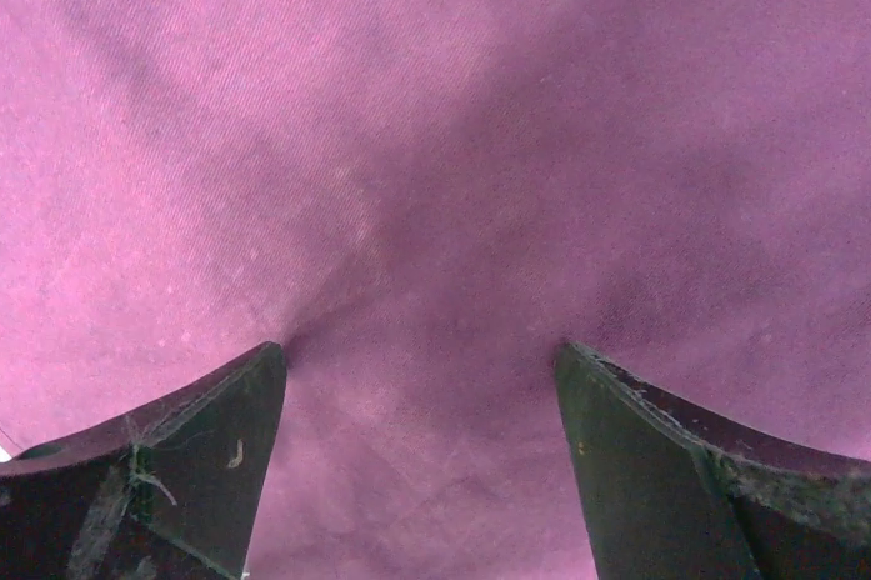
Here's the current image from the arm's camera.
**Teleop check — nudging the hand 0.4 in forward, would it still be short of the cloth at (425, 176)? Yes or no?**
Yes

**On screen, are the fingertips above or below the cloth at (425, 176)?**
Below

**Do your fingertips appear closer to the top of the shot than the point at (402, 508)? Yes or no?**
Yes

